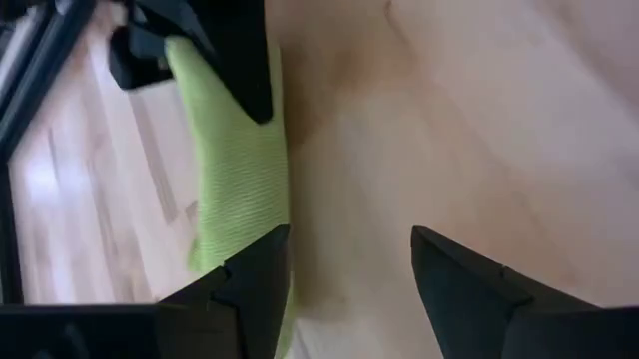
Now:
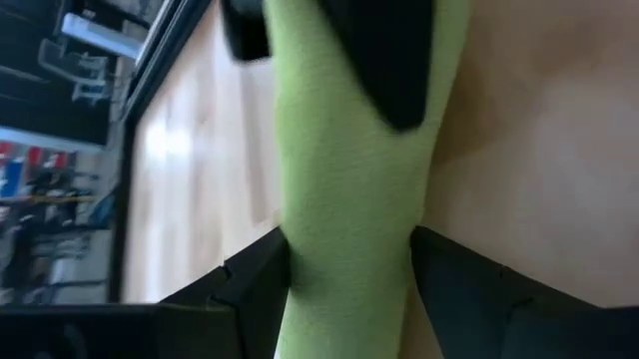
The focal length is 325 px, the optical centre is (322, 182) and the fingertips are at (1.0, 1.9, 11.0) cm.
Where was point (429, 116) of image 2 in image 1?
[275, 113]
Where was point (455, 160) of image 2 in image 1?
[298, 144]
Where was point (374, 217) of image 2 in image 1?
[263, 185]
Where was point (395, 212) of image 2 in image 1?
[274, 180]
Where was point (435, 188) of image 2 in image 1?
[291, 165]
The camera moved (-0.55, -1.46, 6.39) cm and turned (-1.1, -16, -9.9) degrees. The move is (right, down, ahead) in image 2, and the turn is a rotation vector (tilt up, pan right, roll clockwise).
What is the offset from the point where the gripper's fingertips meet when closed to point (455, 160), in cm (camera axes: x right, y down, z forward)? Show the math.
In image 1: (298, 144)
Lens distortion: small
Without the rotation = (298, 144) rotated by (1.1, 16, 9.9) degrees = (397, 141)
Disparity in x = 397 − 455 = -58 px
Pixels from centre = 397 − 322 = 75 px
Depth = (focal length × move right − pixels from centre × move ahead) / disparity = (325 × (-0.55) − 75 × 6.39) / (-58) = (-178.75 − 479.25) / (-58) = -658 / (-58) = 11.3 cm
Right of the camera = (x − centre x) × depth / focal length = (455 − 322) × 11.3 / 325 = 4.6 cm
Down from the camera = (y − centre y) × depth / focal length = (160 − 182) × 11.3 / 325 = -0.8 cm
From the fingertips = (right, down, depth) − fingertips = (4.6, -0.8, 11.3) − (1.0, 1.9, 11.0) = (3.6, -2.7, 0.3) cm
Between the fingers? no
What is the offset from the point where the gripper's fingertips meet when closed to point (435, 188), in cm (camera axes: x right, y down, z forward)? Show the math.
In image 1: (291, 165)
Lens distortion: small
Without the rotation = (291, 165) rotated by (1.1, 16, 9.9) degrees = (386, 161)
Disparity in x = 386 − 435 = -49 px
Pixels from centre = 386 − 322 = 64 px
Depth = (focal length × move right − pixels from centre × move ahead) / disparity = (325 × (-0.55) − 64 × 6.39) / (-49) = (-178.75 − 408.96) / (-49) = -587.71 / (-49) = 12.0 cm
Right of the camera = (x − centre x) × depth / focal length = (435 − 322) × 12.0 / 325 = 4.2 cm
Down from the camera = (y − centre y) × depth / focal length = (188 − 182) × 12.0 / 325 = 0.2 cm
From the fingertips = (right, down, depth) − fingertips = (4.2, 0.2, 12.0) − (1.0, 1.9, 11.0) = (3.2, -1.7, 1.0) cm
Between the fingers? no
